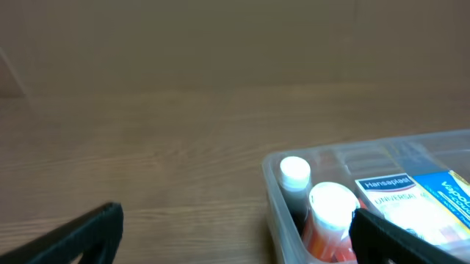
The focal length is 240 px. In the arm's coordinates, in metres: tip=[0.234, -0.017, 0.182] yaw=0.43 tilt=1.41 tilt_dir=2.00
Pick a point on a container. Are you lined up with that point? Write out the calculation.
Container: pixel (428, 153)
Spot straight below the gripper: below the picture
Gap right in the picture ≈ 0.260 m
Gap up in the picture ≈ 0.186 m
Picture right, in the arm's axes = (cos(yaw), sin(yaw)) = (cos(0.43), sin(0.43)) = (0.909, 0.417)
Picture up, in the arm's axes = (-sin(yaw), cos(yaw)) = (-0.417, 0.909)
Move = gap right × picture right + gap up × picture up = 0.260 × (0.909, 0.417) + 0.186 × (-0.417, 0.909) = (0.159, 0.277) m
New position = tip + move = (0.234, -0.017) + (0.159, 0.277) = (0.393, 0.260) m
Length of the move = √(0.159² + 0.277²) = 0.319 m
Lined up (within 0.02 m)? 0.319 ≥ 0.02, so no
